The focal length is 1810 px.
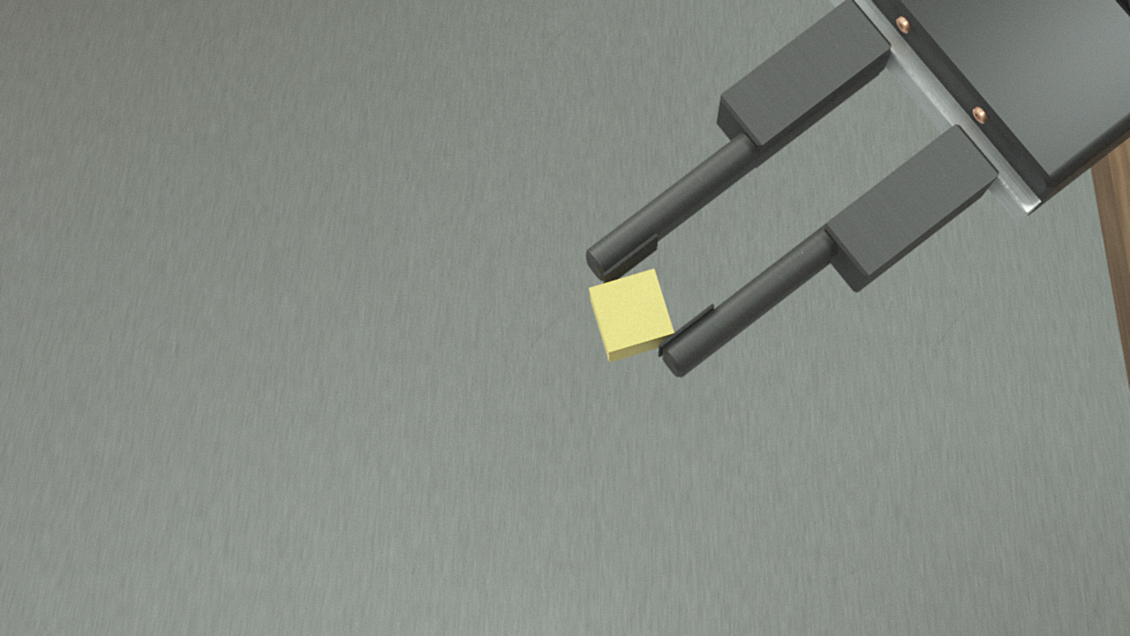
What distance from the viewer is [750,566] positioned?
1549mm

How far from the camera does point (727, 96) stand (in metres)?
0.52

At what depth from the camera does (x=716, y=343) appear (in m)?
0.51

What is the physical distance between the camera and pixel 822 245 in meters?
0.51

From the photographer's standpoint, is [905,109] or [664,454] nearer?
[664,454]

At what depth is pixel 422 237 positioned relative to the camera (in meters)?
1.77

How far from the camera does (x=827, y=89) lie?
1.697ft

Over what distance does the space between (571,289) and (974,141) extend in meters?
1.21

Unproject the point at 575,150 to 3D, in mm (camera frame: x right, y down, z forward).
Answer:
(10, -169, 1826)

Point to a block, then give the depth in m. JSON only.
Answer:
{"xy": [631, 314], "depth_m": 0.511}

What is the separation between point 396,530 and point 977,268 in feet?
1.97

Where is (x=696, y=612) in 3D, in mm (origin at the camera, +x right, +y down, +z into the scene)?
(111, 249, 1528)

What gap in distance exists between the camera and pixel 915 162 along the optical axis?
0.51 meters

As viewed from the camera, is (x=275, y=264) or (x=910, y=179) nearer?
(x=910, y=179)

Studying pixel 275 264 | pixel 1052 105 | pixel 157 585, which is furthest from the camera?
pixel 275 264

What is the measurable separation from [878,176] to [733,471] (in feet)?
1.20

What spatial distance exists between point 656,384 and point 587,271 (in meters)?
0.15

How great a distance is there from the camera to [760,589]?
1.54 meters
